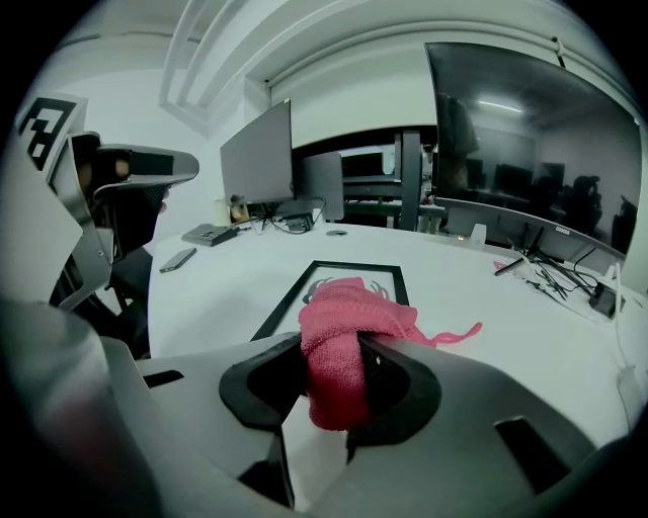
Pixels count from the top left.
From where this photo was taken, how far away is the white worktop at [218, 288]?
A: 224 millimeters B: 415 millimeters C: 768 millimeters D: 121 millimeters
A
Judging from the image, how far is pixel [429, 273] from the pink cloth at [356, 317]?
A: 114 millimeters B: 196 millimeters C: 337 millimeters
B
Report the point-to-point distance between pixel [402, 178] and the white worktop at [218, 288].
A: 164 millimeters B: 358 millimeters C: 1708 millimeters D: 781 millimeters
D
